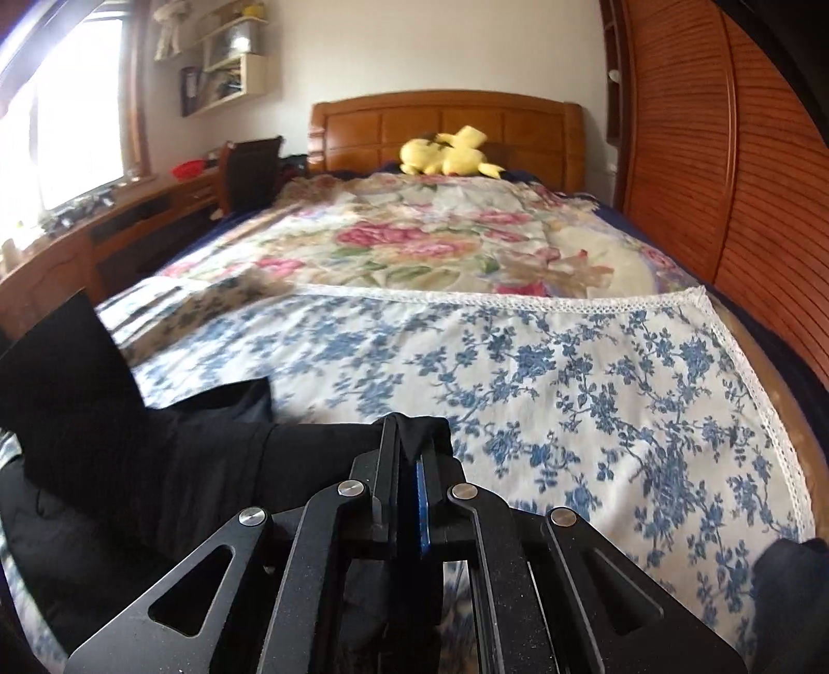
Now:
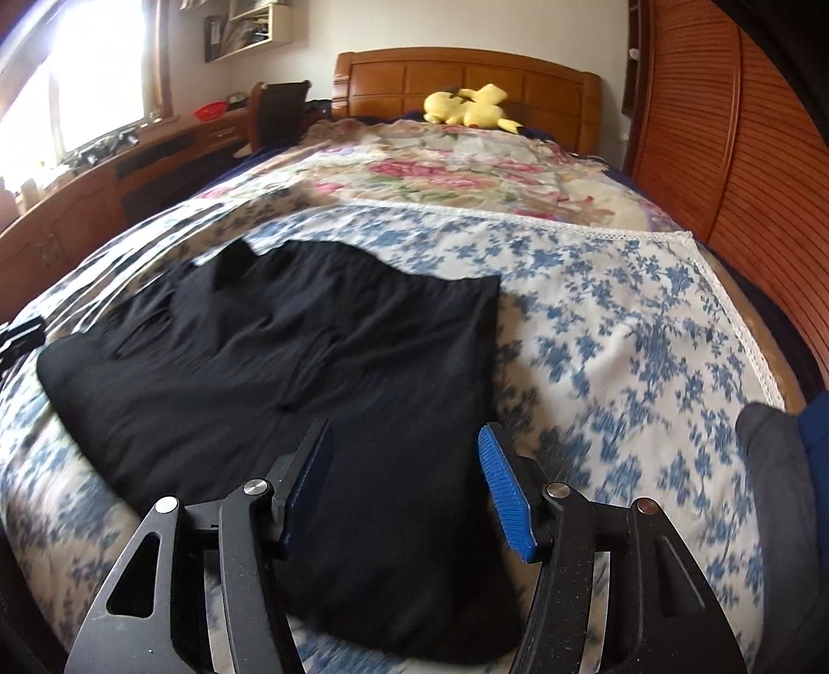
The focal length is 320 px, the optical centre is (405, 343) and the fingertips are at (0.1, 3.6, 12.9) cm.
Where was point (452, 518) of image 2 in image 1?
out of view
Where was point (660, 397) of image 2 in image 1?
[669, 554]
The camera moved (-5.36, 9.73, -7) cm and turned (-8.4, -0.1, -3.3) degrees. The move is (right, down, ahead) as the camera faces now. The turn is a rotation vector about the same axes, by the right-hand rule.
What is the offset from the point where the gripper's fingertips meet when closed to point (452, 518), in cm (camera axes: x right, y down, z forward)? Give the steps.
Match in image 1: out of view, so can't triangulate
Depth ≈ 15.6 cm
Right of the camera ≈ 2.6 cm
Down from the camera ≈ 9.6 cm
From the fingertips = (right, down, depth) − fingertips = (2.6, 9.6, 15.6) − (0.1, 3.6, 12.9) = (2.5, 6.0, 2.7) cm
Between the fingers? no
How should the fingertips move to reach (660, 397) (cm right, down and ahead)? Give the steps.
Match in image 1: (669, 554)
Lens distortion: too large to triangulate
Depth ≈ 22.9 cm
Right of the camera ≈ 24.3 cm
Down from the camera ≈ 5.1 cm
From the fingertips = (right, down, depth) − fingertips = (24.3, 5.1, 22.9) − (0.1, 3.6, 12.9) = (24.2, 1.5, 10.0) cm
Between the fingers? no
